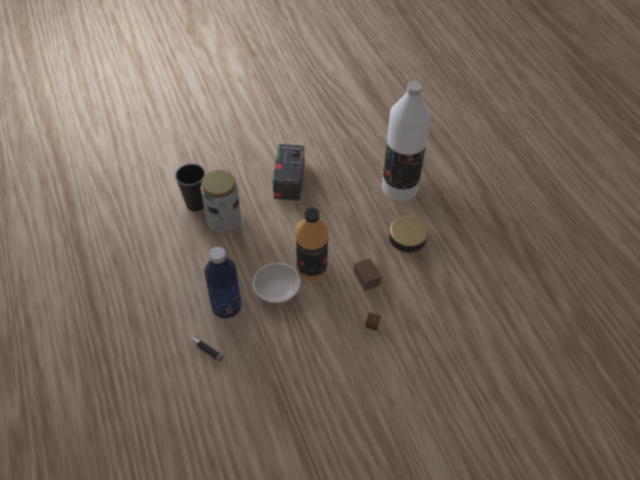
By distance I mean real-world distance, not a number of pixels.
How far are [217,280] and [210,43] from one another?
0.941 metres

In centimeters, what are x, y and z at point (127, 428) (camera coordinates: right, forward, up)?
(-36.1, 133.2, -35.3)

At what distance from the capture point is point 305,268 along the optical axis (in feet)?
4.969

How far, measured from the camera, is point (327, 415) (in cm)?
135.2

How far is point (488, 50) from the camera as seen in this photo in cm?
204.4

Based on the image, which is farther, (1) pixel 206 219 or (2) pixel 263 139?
(2) pixel 263 139

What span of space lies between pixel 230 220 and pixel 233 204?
0.153 feet

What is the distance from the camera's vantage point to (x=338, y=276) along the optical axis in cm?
155.1

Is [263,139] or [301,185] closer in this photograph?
[301,185]

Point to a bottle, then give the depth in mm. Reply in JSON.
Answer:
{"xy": [312, 246], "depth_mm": 1450}

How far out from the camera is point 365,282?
4.927 ft

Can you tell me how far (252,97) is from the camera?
1909 millimetres

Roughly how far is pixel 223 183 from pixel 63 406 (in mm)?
552

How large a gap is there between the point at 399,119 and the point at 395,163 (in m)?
0.124

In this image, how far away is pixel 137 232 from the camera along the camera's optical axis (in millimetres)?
1621

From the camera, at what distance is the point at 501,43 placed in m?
2.064

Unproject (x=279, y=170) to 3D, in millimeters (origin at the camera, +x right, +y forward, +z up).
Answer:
(-94, 1653, 162)

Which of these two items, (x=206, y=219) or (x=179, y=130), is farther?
(x=179, y=130)
